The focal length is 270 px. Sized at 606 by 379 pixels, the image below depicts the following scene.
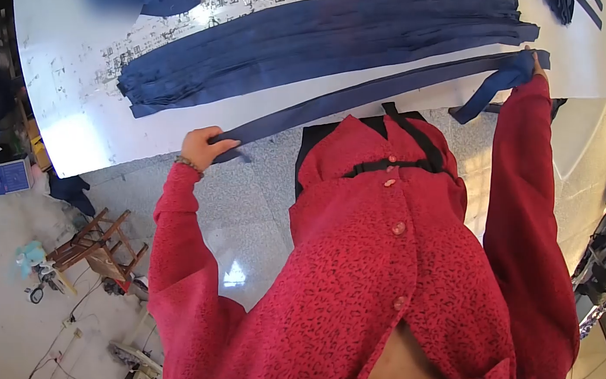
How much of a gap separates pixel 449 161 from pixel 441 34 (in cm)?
28.9

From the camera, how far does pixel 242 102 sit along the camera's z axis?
61.0 cm

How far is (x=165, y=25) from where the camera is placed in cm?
49.4

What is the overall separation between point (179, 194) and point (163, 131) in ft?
1.11

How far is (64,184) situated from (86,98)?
1815 millimetres

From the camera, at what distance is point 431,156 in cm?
41.3

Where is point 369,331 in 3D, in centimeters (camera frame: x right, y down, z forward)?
(5.2, 10.8, 17.8)

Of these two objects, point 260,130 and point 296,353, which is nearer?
point 296,353

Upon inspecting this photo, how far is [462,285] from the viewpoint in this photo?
0.576 feet

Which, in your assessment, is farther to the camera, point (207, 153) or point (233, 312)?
point (207, 153)

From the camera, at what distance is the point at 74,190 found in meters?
1.79

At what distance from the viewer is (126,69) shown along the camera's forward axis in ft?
1.78

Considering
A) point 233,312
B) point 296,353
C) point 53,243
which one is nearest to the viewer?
point 296,353

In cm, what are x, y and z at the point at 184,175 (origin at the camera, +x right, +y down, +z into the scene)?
(-19.7, -2.2, 41.4)

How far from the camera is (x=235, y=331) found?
234mm

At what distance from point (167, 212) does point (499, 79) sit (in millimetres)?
680

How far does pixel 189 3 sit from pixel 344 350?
68.6 centimetres

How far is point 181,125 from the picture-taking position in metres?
0.63

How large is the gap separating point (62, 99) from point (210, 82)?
632mm

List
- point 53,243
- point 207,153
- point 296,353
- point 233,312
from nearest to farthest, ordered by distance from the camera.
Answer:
point 296,353, point 233,312, point 207,153, point 53,243

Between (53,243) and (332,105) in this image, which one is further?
(53,243)

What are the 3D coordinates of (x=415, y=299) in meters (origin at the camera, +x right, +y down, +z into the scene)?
(0.089, 0.087, 0.184)

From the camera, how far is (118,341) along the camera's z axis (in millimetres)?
2001
